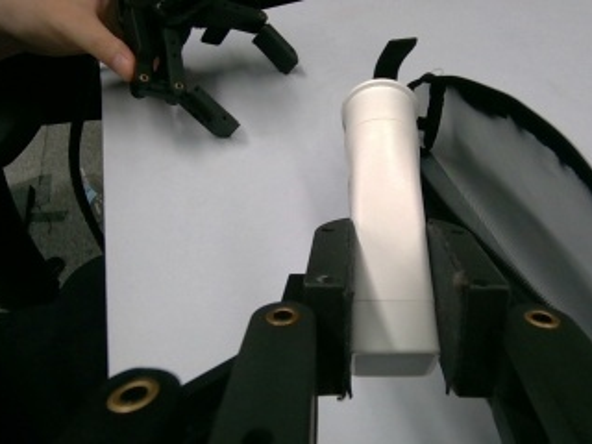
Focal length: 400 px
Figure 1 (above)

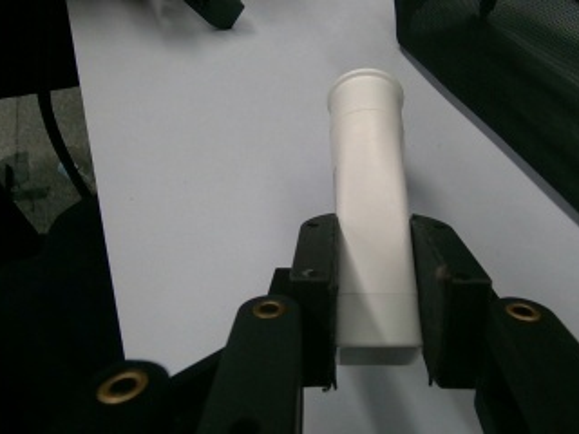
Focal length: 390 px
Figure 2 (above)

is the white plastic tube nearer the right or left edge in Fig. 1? Right.
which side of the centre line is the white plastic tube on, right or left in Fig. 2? Right.
